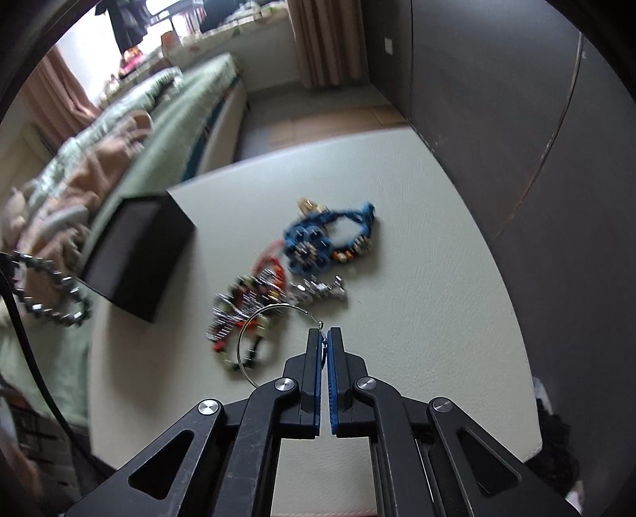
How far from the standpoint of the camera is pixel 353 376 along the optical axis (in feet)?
0.273

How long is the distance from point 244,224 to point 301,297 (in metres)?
0.104

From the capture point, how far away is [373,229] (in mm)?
205

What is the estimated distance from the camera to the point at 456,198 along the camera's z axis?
8.14 inches

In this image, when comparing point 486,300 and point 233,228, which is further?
point 233,228

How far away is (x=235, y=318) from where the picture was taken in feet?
0.622

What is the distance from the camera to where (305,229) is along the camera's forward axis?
0.669 feet

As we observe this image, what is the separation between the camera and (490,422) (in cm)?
11.7

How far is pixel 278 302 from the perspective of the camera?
0.191 metres

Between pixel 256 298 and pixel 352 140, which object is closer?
pixel 256 298

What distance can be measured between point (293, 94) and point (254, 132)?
0.475 m

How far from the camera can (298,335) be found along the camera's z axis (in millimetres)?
176

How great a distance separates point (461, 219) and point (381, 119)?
109.9 centimetres

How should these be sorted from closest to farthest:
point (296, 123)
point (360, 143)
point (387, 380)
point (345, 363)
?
point (345, 363), point (387, 380), point (360, 143), point (296, 123)

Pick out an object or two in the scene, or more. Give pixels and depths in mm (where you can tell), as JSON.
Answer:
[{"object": "white tabletop", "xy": [417, 278], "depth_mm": 177}, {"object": "thin silver hoop", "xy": [254, 338]}, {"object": "blue flower bracelet", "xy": [314, 242]}]

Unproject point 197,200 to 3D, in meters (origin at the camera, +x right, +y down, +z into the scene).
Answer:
(-0.156, -0.092, 0.271)

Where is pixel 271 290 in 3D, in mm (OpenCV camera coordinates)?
(-41, 13, 195)

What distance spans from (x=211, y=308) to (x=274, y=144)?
41.98 inches
